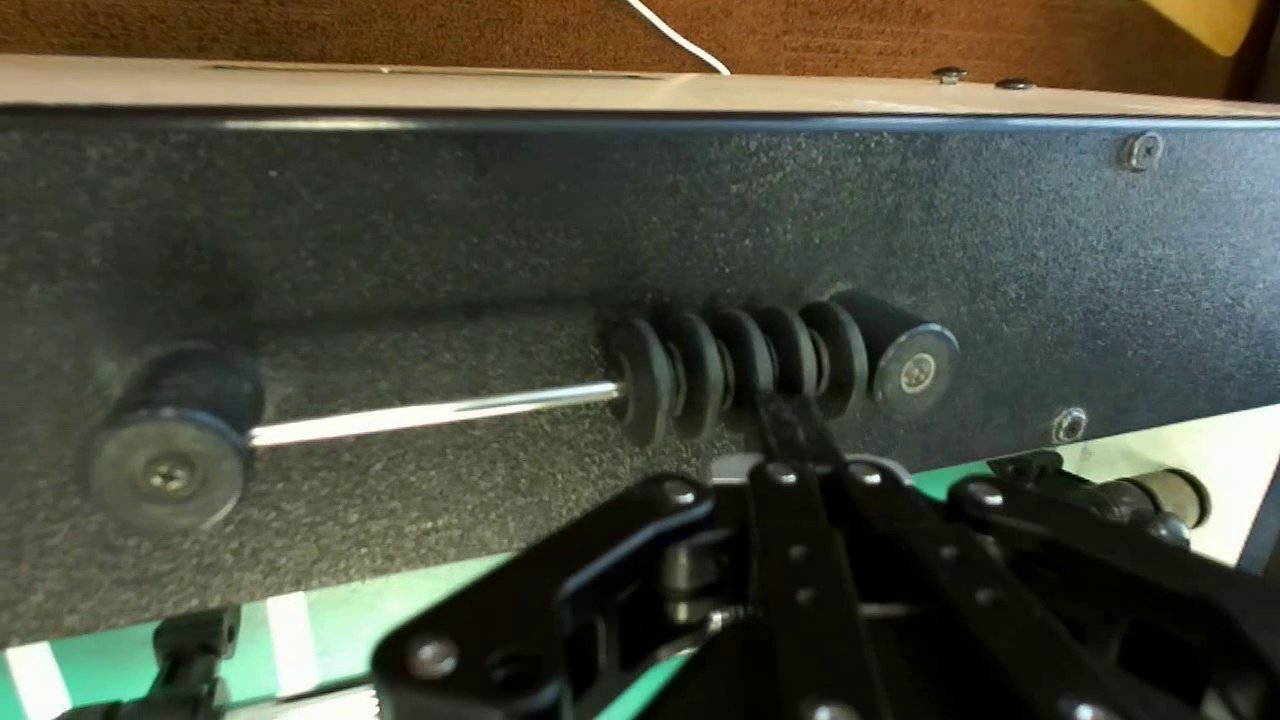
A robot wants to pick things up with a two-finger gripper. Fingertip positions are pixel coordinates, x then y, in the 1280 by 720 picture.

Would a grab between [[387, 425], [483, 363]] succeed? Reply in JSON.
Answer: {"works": false, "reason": "finger_hits_object"}

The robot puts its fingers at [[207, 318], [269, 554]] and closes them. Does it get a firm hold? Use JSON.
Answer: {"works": false, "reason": "off_balance"}

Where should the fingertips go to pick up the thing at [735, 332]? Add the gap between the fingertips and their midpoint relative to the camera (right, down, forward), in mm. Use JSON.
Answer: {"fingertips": [[488, 331], [495, 435]], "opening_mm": 27, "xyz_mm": [-37, 5, 174]}

